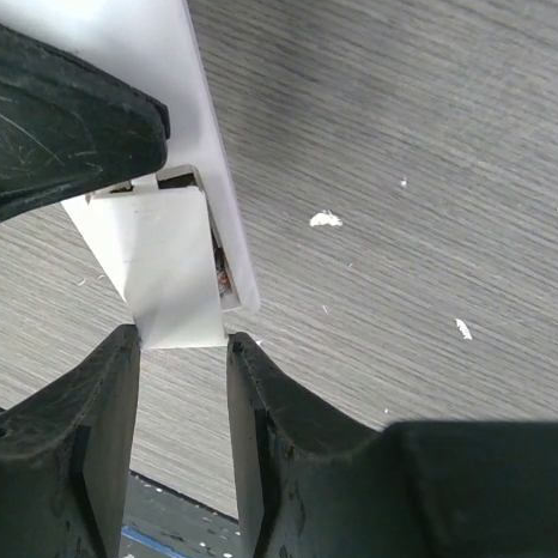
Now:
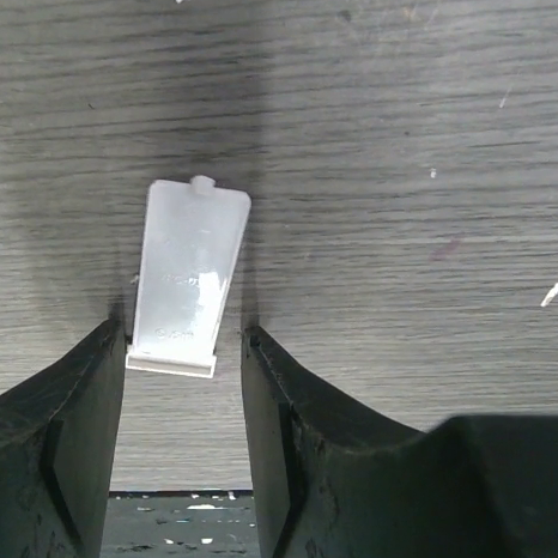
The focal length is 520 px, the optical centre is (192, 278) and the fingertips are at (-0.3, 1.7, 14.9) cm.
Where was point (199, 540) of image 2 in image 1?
[222, 552]
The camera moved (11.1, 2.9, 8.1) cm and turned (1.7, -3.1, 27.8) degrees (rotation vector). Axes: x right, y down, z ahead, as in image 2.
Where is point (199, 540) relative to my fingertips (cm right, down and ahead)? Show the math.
Match in image 1: (222, 552)
Lens distortion: small
With the camera's turn undone = (222, 552) rotated by (-1.7, 3.1, -27.8) degrees = (382, 521)
Parallax in x = 382 - 199 = 183 px
Pixels from centre = 382 - 192 = 190 px
Depth = (focal length × move right - pixels from centre × move ahead) / parallax = (520 × 11.1 - 190 × 8.1) / 183 = (5772 - 1539) / 183 = 4233 / 183 = 23.1 cm
Right of the camera = (x - centre x) × depth / focal length = (199 - 192) × 23.1 / 520 = 0.3 cm
Down from the camera = (y - centre y) × depth / focal length = (540 - 278) × 23.1 / 520 = 11.6 cm
Offset = (right, down, depth) - fingertips = (0.3, 11.6, 23.1) - (-0.3, 1.7, 14.9) = (0.6, 9.9, 8.2) cm
Between the fingers? no
